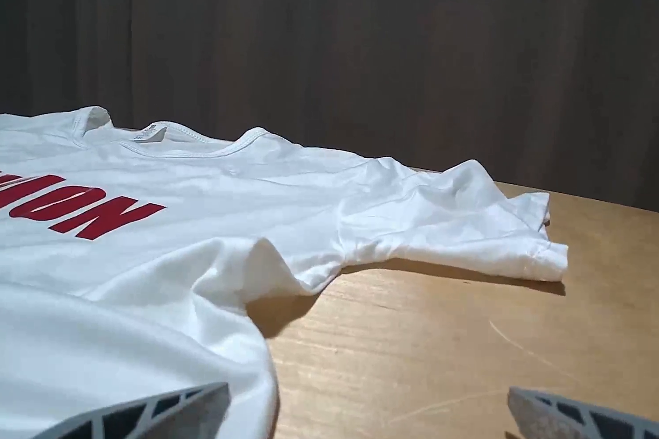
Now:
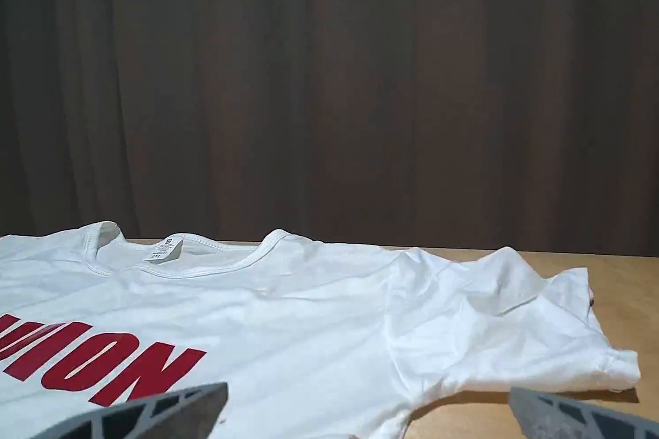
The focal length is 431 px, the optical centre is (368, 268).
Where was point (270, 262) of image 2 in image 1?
[246, 154]
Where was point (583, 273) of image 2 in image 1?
[544, 197]
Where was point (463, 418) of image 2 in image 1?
[390, 279]
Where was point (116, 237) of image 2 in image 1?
[106, 123]
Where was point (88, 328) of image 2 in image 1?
[61, 180]
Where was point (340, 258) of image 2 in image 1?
[314, 159]
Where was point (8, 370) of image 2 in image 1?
out of view
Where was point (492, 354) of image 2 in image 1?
[429, 229]
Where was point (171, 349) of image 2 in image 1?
[134, 201]
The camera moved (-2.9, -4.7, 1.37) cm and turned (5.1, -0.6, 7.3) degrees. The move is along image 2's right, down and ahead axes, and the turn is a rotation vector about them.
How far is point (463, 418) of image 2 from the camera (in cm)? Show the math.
Match in image 1: (390, 279)
Lens distortion: small
Corrected for the turn = (390, 279) rotated by (-5.1, 0.6, -7.3) degrees = (398, 314)
Parallax in y = 314 - 418 = -104 px
Pixels from centre = 314 - 268 = 46 px
Depth = (focal length * move down - pixels from centre * move ahead) / parallax = (431 * (-4.7) - 46 * 1.37) / (-104) = (-2025.7 - 63.02) / (-104) = -2088.72 / (-104) = 20.1 cm
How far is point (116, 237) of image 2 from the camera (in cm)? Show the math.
Match in image 1: (106, 123)
Lens distortion: too large to triangulate
Depth by eye ~ 43.5 cm
